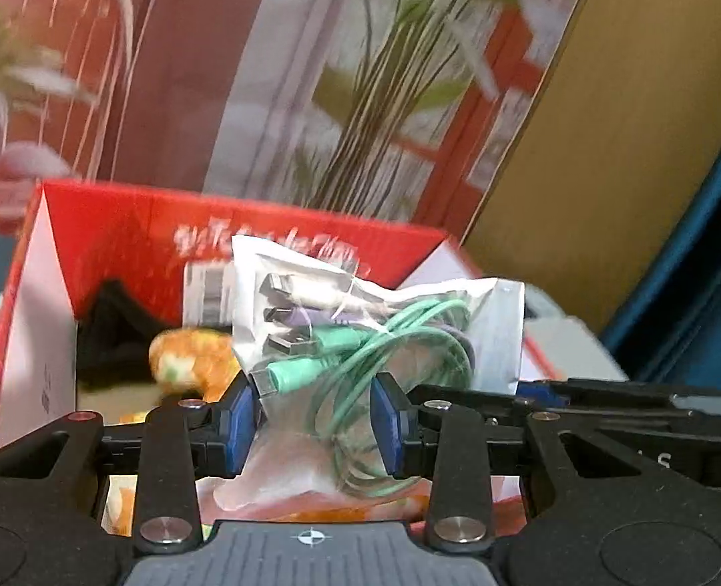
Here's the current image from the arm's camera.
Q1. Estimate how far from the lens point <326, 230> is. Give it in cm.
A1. About 35.6 cm

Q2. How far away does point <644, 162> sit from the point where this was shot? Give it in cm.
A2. About 63.6 cm

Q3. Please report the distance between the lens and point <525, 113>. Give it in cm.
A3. About 64.9 cm

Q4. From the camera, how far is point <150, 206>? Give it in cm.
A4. About 29.1 cm

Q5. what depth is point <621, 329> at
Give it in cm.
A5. About 72.8 cm

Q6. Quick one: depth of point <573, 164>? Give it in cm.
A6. About 67.1 cm

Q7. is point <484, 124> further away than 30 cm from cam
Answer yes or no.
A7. Yes

